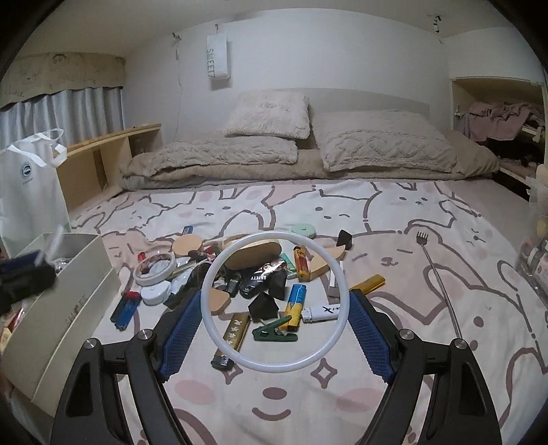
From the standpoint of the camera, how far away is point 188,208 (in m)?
0.599

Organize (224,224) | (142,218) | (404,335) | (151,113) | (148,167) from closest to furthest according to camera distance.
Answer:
(404,335) → (224,224) → (142,218) → (148,167) → (151,113)

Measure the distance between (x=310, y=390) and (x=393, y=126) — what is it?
102.4cm

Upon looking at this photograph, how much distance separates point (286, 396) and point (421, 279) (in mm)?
269

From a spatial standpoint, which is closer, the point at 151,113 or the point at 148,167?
the point at 148,167

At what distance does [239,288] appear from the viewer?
307mm

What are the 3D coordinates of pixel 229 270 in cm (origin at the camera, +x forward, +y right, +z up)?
(32.7, -7.3, -5.6)

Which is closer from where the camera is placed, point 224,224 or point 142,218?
point 224,224

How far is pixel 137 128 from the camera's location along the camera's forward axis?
88.2 cm

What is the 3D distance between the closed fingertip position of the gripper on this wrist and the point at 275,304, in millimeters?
142

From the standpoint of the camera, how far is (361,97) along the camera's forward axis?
3.117 ft

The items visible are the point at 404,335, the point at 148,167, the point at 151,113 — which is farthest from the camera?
the point at 151,113

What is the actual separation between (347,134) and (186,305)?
0.887 m

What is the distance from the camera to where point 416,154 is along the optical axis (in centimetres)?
70.1

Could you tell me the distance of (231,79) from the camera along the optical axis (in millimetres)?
948

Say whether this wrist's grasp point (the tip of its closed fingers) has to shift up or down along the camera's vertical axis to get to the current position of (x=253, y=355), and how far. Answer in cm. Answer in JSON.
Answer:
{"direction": "down", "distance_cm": 9.9}

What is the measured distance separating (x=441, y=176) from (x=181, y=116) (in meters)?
1.443

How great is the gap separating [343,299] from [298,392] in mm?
135

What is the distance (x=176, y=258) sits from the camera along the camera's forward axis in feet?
1.277

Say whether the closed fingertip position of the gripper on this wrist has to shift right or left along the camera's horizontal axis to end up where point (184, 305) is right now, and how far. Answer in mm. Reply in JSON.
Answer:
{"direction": "left", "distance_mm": 46}

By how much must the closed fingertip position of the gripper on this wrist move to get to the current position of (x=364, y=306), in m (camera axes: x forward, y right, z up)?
(-0.035, 0.042, 0.001)

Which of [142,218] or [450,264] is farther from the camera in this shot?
[142,218]

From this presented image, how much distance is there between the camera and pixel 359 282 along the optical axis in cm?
30.3

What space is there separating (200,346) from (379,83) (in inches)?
55.25

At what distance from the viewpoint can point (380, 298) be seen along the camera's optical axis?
0.264 meters

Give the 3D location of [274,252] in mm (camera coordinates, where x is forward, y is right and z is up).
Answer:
(329, -3, -26)

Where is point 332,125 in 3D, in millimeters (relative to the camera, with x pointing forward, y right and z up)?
(853, 259, 508)
